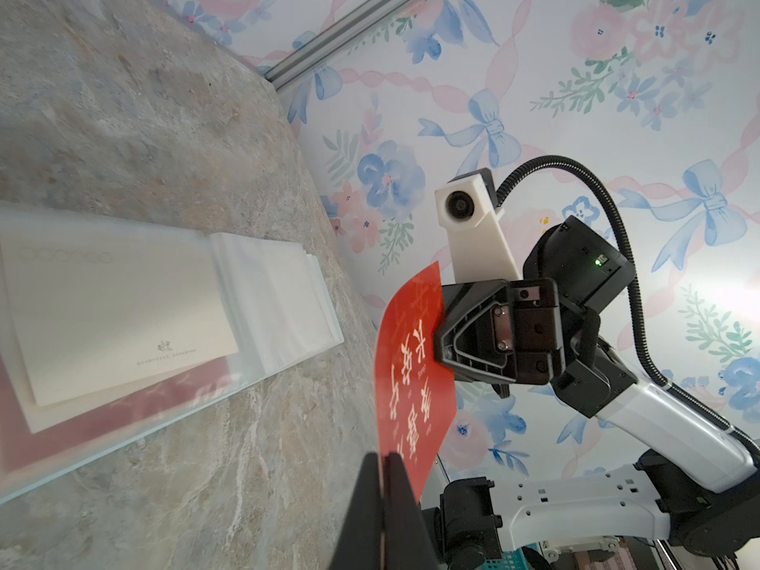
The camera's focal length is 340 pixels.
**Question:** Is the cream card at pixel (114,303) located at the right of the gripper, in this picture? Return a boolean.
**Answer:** False

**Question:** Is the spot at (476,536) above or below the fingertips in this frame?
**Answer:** Below

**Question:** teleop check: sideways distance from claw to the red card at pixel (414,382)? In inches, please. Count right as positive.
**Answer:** 0.6

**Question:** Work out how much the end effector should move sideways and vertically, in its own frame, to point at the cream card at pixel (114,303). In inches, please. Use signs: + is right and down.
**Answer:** -7.0, 1.1

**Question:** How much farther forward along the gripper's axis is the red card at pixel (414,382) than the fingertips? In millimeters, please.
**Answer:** 54

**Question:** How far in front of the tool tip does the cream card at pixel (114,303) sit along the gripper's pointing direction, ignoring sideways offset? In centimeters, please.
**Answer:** 12.8

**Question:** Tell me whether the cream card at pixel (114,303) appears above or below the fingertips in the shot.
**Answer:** Above

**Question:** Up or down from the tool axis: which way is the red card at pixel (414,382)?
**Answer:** down

